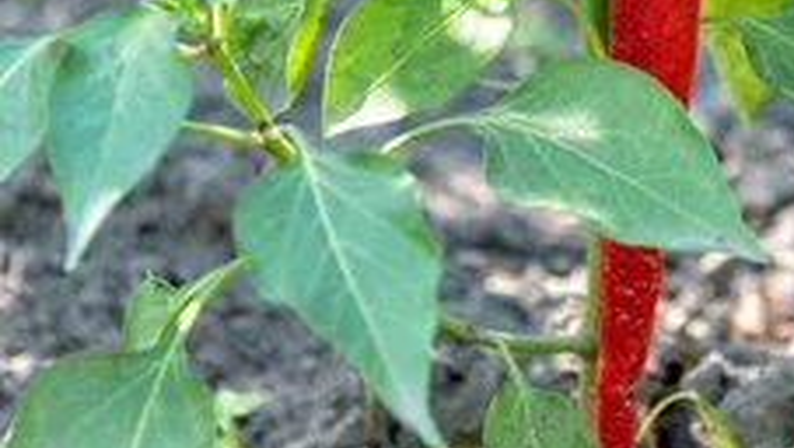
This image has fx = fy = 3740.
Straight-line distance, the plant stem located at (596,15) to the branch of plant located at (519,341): 7.1cm.
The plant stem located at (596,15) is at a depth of 80.7cm.
